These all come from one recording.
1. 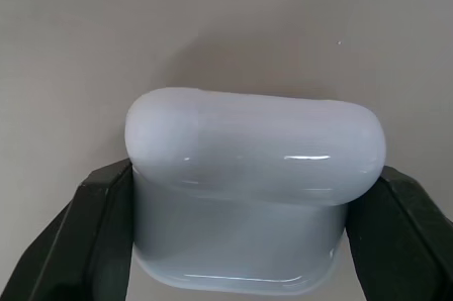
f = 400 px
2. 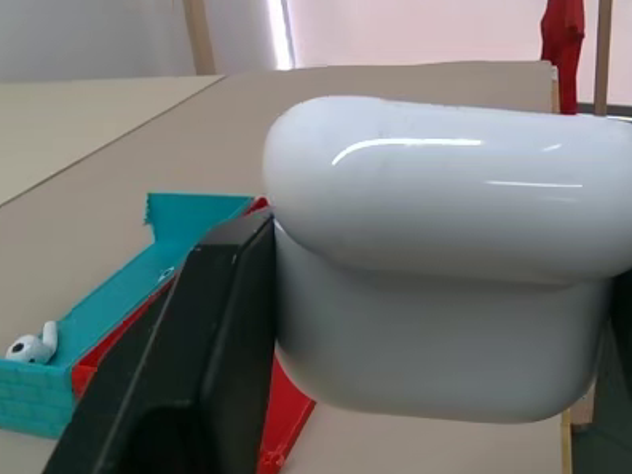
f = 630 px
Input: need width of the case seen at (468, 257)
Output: 4.5 centimeters
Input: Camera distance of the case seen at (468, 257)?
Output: 7.6 centimeters
